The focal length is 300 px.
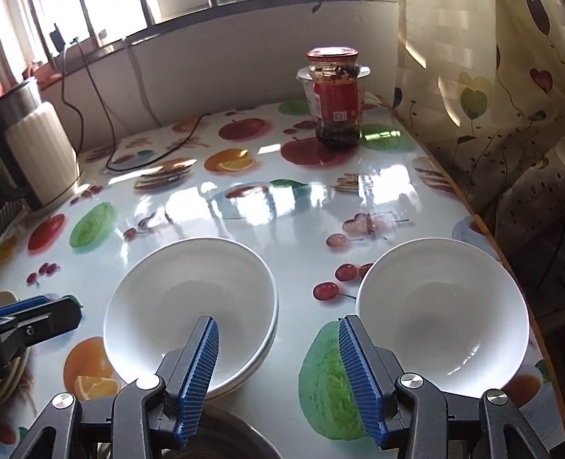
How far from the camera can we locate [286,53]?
1.730 feet

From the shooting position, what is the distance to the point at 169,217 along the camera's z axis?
34.8cm

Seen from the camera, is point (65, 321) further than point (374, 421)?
Yes

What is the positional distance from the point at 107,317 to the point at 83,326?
5.02 inches

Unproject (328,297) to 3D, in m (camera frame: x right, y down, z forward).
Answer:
(0.037, 0.055, 0.237)

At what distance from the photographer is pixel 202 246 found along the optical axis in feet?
0.654

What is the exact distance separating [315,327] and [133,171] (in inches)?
15.94

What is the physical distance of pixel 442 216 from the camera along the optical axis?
0.916ft

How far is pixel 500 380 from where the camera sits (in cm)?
11.6

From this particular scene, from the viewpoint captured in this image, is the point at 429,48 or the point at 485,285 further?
the point at 429,48

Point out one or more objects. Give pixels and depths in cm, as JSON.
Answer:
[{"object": "nested bowls", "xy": [189, 304], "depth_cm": 19.0}, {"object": "single bowl", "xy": [443, 314], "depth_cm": 17.5}]

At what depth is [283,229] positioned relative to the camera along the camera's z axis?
30.2cm

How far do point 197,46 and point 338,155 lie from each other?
0.387 m

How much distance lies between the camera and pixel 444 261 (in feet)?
0.590

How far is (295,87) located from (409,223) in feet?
1.396

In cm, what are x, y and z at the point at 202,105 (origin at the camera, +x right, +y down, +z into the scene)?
(-17.2, -27.0, 59.5)

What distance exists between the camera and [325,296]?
238 millimetres

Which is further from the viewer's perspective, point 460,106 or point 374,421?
point 460,106
